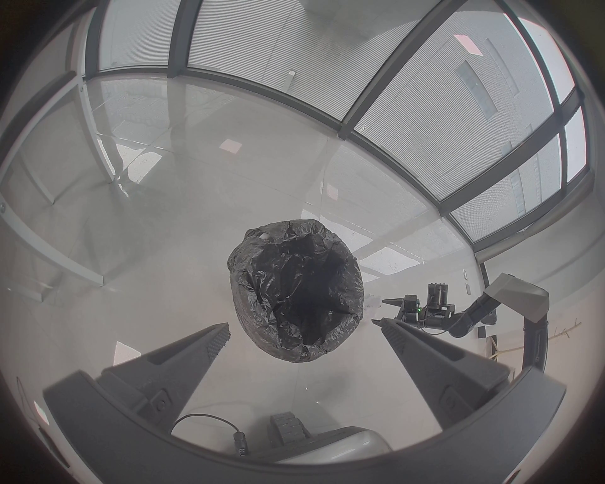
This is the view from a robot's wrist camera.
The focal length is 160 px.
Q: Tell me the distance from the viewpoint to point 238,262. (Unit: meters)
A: About 0.234 m from the camera.
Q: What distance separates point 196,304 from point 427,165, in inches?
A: About 73.6 in apart.
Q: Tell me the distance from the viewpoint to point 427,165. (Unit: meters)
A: It's roughly 1.179 m from the lens.
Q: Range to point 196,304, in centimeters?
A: 36.2 cm.
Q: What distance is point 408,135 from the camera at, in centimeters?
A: Point 408,135 sits about 101.7 cm away.
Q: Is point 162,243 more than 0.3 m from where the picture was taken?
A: Yes
